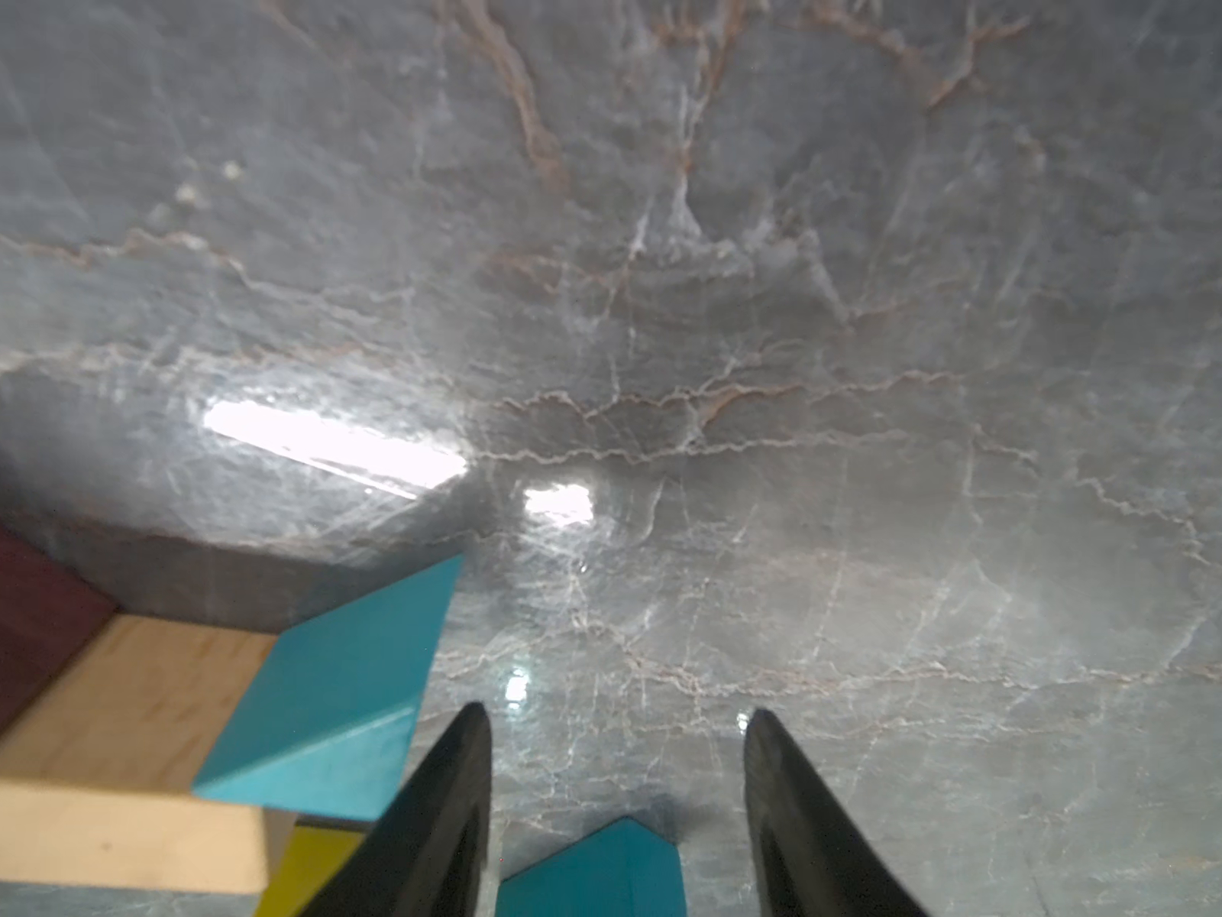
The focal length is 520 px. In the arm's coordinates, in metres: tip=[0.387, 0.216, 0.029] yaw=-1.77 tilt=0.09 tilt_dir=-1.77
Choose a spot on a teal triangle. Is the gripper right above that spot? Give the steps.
Teal triangle: pixel (344, 699)
Going straight down, the gripper lands at: (606, 651)
Error right in the picture ≈ -0.042 m
Error up in the picture ≈ 0.018 m (as if seen from straight overhead; perspective puts the point's pixel below the landing spot)
Picture right, in the arm's axes = (cos(yaw), sin(yaw)) = (cos(-1.77), sin(-1.77)) = (-0.198, -0.980)
Picture up, in the arm's axes = (-sin(yaw), cos(yaw)) = (0.980, -0.198)
Move = error right × picture right + error up × picture up = -0.042 × (-0.198, -0.980) + 0.018 × (0.980, -0.198) = (0.026, 0.038) m
Target = tip + move = (0.387, 0.216) + (0.026, 0.038) = (0.413, 0.254) m
Distance to move = √(0.026² + 0.038²) = 0.046 m
Lined up (within 0.02 m)? 0.046 ≥ 0.02, so no
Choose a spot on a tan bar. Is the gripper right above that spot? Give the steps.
Tan bar: pixel (130, 714)
Going straight down, the gripper lands at: (606, 651)
Error right in the picture ≈ -0.080 m
Error up in the picture ≈ 0.012 m (as if seen from straight overhead; perspective puts the point's pixel below the landing spot)
Picture right, in the arm's axes = (cos(yaw), sin(yaw)) = (cos(-1.77), sin(-1.77)) = (-0.198, -0.980)
Picture up, in the arm's axes = (-sin(yaw), cos(yaw)) = (0.980, -0.198)
Move = error right × picture right + error up × picture up = -0.080 × (-0.198, -0.980) + 0.012 × (0.980, -0.198) = (0.028, 0.076) m
Target = tip + move = (0.387, 0.216) + (0.028, 0.076) = (0.415, 0.292) m
Distance to move = √(0.028² + 0.076²) = 0.081 m
Lined up (within 0.02 m)? 0.081 ≥ 0.02, so no
